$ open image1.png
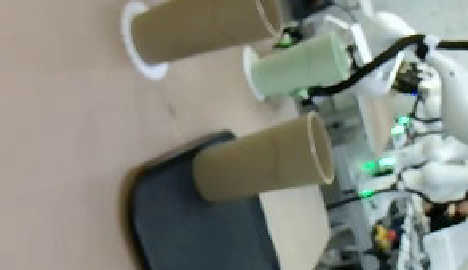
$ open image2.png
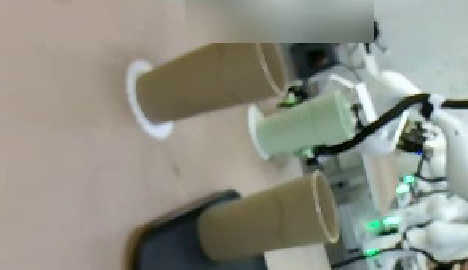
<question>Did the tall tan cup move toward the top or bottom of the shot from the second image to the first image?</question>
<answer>top</answer>
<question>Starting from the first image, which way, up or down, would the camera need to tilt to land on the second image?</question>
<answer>up</answer>
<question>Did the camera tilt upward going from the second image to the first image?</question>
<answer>no</answer>
